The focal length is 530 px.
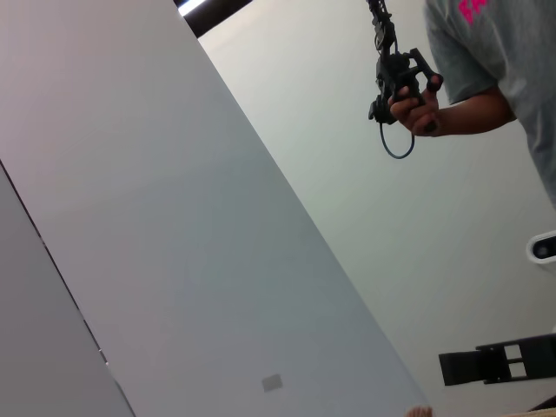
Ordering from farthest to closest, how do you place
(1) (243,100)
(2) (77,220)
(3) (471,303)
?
(1) (243,100), (3) (471,303), (2) (77,220)

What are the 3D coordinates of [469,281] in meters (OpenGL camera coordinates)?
(0.704, -0.254, -1.905)

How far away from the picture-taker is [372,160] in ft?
6.818

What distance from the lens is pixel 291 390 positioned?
0.919 meters

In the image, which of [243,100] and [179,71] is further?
[243,100]

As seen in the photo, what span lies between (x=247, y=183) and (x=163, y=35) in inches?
13.80

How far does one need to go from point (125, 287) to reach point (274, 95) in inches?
58.06

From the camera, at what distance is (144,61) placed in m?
1.047

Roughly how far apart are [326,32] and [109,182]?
151.7cm

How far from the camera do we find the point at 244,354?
0.925 meters

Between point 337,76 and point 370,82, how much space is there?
139mm

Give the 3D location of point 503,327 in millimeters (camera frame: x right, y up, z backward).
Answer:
(802, -404, -1855)

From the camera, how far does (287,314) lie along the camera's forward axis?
3.129 ft

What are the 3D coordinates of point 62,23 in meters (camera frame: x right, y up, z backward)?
(-0.411, 0.368, -1.046)

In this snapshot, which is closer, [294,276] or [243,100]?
[294,276]

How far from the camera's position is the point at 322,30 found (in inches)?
87.60

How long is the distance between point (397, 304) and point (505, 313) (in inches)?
14.30

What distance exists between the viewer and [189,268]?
37.50 inches

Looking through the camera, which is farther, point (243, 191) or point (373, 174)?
point (373, 174)

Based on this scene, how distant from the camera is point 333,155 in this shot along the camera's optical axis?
2.126 metres

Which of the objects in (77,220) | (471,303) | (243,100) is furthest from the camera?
(243,100)

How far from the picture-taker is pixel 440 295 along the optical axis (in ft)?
6.313

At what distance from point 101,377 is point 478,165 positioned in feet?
5.141
